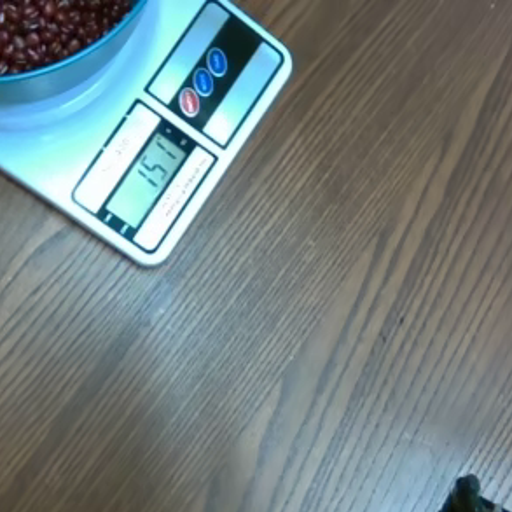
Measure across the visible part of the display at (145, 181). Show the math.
Real size: about 5.2 cm
Opposite edges: (120, 219), (172, 142)
Size in pixels = sqrt((172 - 120)^2 + (219 - 142)^2) = 93 px
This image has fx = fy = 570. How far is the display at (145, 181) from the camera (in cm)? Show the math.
Distance = focal length * real size / size in pixels = 570 * 5.2 / 93 = 31.9 cm
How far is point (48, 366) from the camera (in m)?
0.32
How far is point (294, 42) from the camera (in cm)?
34.4
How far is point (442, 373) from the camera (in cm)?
34.0
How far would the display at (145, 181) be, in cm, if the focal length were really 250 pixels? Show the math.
Distance = focal length * real size / size in pixels = 250 * 5.2 / 93 = 14.0 cm
